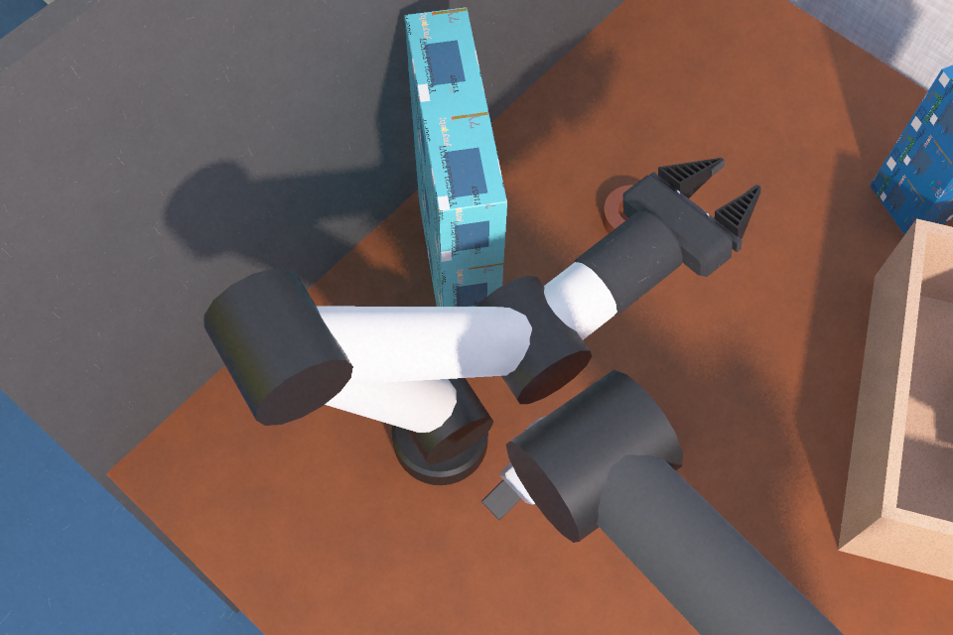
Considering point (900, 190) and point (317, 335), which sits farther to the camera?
point (900, 190)

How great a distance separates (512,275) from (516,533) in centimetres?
27.4

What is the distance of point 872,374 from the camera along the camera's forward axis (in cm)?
107.0

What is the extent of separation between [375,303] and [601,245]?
0.329m

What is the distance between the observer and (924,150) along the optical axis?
109.1cm

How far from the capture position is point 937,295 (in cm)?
113.6

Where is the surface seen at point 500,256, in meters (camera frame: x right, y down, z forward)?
(0.020, -0.051, 0.922)

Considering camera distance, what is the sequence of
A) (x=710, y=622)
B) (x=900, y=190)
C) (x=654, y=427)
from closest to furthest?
(x=710, y=622), (x=654, y=427), (x=900, y=190)

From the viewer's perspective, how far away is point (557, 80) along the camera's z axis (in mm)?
1263

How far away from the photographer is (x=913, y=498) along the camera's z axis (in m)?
1.053

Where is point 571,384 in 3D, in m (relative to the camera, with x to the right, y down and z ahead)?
(0.095, 0.067, 1.104)

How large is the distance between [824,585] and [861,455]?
4.96 inches

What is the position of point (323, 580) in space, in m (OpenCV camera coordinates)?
(-0.142, 0.244, 1.019)

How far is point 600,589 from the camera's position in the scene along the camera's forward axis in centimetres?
101.7

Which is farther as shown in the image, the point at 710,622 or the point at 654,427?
the point at 654,427

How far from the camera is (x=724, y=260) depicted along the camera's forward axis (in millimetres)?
896

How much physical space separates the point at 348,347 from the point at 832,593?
0.556 m

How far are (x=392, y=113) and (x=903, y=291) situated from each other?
50.8 cm

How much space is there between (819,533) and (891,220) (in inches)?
14.28

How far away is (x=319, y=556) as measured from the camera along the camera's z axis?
40.50 inches

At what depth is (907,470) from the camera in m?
1.064

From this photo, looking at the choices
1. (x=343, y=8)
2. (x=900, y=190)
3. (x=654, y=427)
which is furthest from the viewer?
(x=900, y=190)

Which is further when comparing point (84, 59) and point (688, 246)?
point (688, 246)
